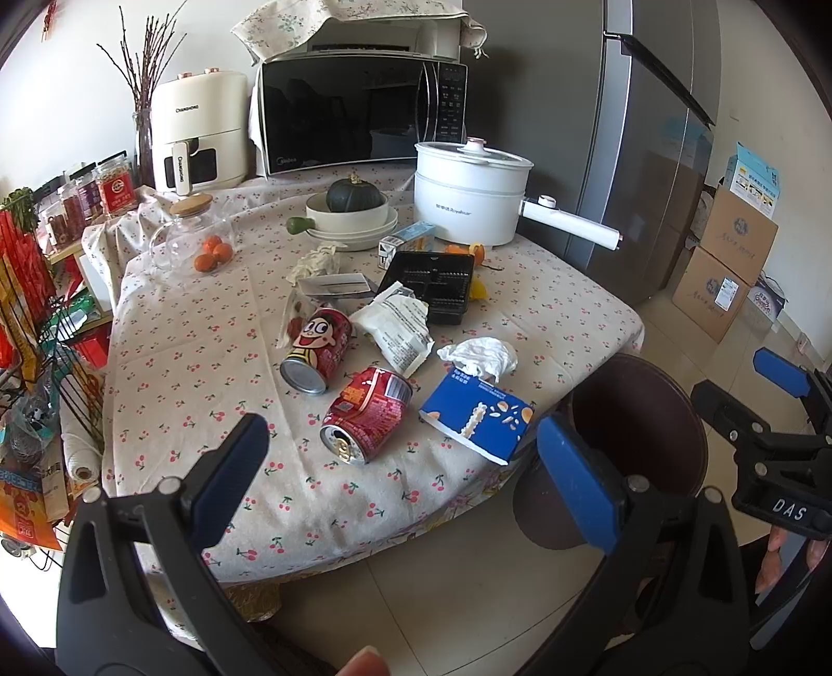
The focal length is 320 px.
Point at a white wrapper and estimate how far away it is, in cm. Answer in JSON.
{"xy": [397, 324], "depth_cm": 34.3}
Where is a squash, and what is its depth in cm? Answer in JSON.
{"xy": [351, 207], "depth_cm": 51.4}
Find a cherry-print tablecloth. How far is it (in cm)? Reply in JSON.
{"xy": [197, 375], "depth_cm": 31.7}
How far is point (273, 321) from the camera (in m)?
0.396
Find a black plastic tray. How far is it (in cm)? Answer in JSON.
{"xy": [431, 283], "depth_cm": 40.4}
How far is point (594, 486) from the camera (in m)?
0.067
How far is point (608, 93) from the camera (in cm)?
41.0
